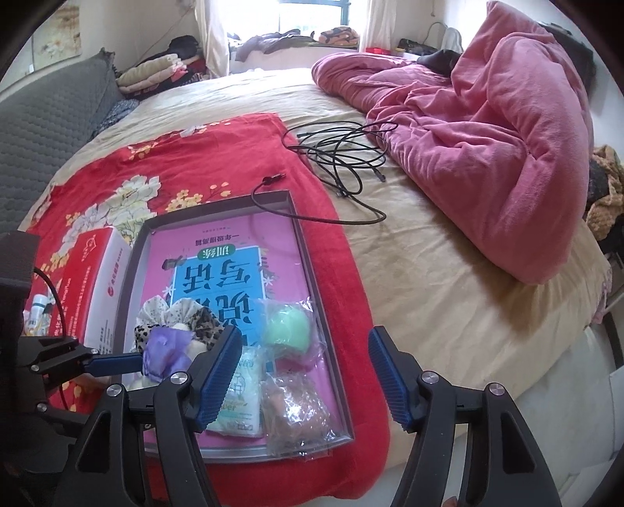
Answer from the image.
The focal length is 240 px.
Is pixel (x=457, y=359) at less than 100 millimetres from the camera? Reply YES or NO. NO
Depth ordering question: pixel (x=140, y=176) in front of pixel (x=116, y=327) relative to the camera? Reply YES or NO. NO
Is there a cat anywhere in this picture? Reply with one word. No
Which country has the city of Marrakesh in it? Marrakesh is in Morocco.
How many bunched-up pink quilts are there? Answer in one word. One
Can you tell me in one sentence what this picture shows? A robot gripper reaches over a messy bed where a tray of small items rests on a red floral cloth, with a loose black cable and a bunched pink quilt nearby.
